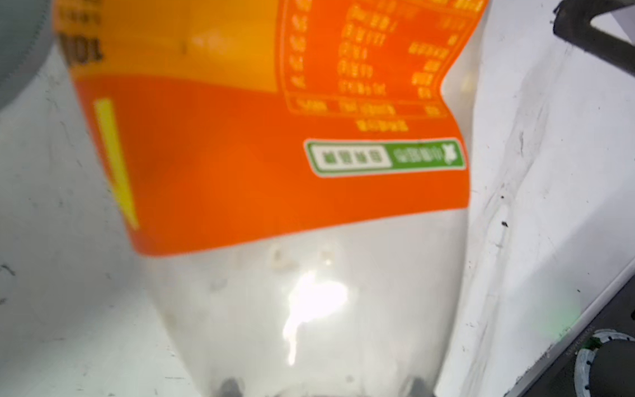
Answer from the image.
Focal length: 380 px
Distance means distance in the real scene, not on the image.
Operator: Point (x=623, y=130) is how far from point (x=546, y=281)?
Robot: approx. 6.5 in
Operator: Tell me which of point (x=2, y=105) and point (x=623, y=130) sits nearer to the lens.
Robot: point (x=2, y=105)
Operator: Based on this photo, what's the distance between point (x=19, y=376) and point (x=603, y=263)?
Robot: approx. 17.3 in
Operator: camera to point (x=563, y=237) distance pls
Robot: approx. 12.5 in
Operator: Please compute the straight-line distance between point (x=2, y=105) and point (x=63, y=280).
Robot: approx. 4.7 in
Operator: Point (x=19, y=376) vs point (x=546, y=281): is the first one nearer the camera? Answer yes or no.
Robot: yes
Operator: Camera distance of point (x=603, y=263)?
Robot: approx. 12.6 in
